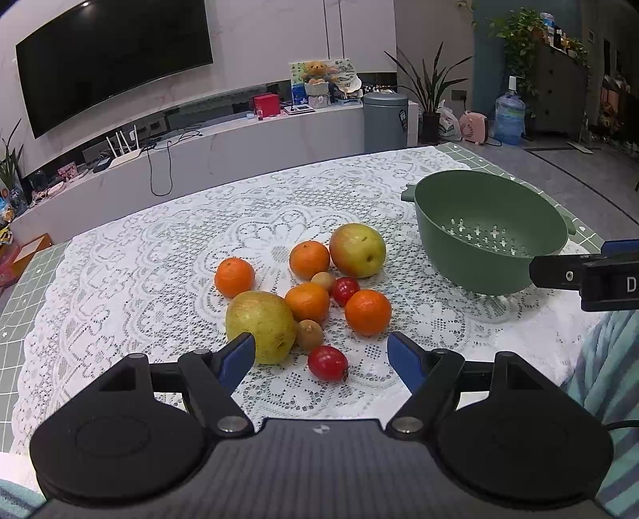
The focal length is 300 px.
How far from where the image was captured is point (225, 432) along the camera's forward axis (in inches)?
2.27

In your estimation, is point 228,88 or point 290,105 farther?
point 290,105

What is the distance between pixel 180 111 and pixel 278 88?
2.035 feet

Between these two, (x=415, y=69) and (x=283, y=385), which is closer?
(x=283, y=385)

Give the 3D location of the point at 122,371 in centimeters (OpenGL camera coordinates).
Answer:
(-6.4, -3.4, -7.6)

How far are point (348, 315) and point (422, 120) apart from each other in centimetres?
195.2

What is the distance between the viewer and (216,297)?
1.125 ft

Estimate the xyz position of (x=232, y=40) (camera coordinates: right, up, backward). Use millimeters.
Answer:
(-507, 1299, -1297)

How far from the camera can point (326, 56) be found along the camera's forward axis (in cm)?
153.1

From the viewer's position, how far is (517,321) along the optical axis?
27.2cm

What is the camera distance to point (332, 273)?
14.02 inches

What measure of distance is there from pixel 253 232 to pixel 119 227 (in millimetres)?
331

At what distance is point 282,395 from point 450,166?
0.570m

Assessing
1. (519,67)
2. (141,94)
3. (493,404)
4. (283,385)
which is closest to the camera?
(493,404)

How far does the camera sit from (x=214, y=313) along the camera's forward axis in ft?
1.059

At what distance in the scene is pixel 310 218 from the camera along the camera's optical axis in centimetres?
45.6

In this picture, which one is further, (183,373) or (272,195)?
(272,195)

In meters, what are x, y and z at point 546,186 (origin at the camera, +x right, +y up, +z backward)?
(1.379, 0.492, -1.391)

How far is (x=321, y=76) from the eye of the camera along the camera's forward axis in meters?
1.552

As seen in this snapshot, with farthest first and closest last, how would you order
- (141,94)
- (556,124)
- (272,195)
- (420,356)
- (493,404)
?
(556,124) → (141,94) → (272,195) → (420,356) → (493,404)

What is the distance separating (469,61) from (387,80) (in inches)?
32.27

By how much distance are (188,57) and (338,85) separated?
3.001ft

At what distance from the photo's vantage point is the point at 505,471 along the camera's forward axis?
1.52 inches
